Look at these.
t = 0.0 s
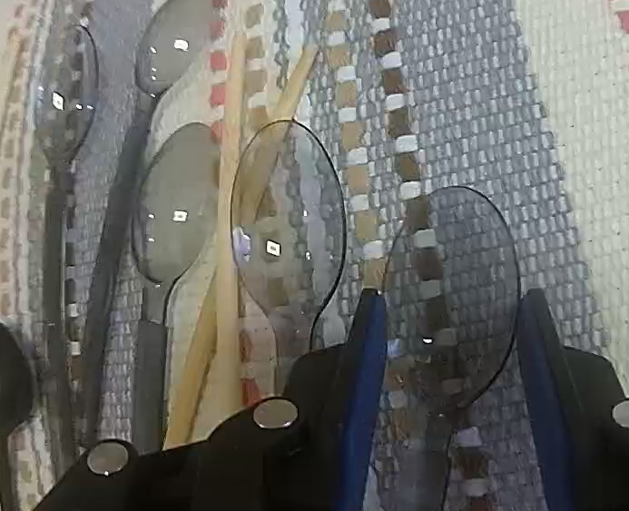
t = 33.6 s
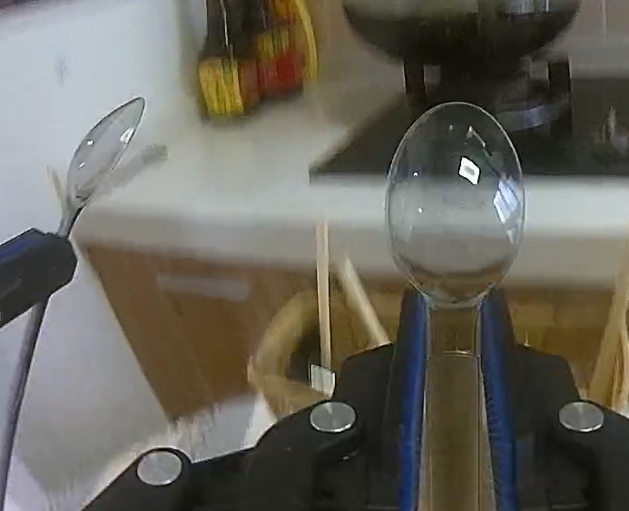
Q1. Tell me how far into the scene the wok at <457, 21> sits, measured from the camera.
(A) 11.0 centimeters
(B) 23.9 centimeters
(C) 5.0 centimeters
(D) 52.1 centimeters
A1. D

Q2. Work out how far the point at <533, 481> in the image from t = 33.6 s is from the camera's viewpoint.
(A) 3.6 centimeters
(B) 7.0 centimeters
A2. B

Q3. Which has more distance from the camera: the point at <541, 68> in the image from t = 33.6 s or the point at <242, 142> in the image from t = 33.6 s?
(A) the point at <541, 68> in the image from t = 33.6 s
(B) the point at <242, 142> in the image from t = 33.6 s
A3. B

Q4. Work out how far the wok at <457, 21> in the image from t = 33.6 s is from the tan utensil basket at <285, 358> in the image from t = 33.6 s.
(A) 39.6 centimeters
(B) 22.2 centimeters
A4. A

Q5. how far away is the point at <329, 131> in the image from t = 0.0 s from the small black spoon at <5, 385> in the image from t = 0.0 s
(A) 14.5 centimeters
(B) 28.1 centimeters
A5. A

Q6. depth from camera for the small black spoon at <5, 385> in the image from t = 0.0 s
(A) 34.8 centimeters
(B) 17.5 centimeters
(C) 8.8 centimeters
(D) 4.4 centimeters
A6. B

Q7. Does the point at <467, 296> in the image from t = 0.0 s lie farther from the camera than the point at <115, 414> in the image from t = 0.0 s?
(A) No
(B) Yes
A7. A

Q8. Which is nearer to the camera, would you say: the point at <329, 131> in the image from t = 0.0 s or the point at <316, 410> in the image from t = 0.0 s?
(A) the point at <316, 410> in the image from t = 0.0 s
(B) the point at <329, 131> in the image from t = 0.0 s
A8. A

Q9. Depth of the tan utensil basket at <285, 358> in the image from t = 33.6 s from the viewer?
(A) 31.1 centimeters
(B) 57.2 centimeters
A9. A

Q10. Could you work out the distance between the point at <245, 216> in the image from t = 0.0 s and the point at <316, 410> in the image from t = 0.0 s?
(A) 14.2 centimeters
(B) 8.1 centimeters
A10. B

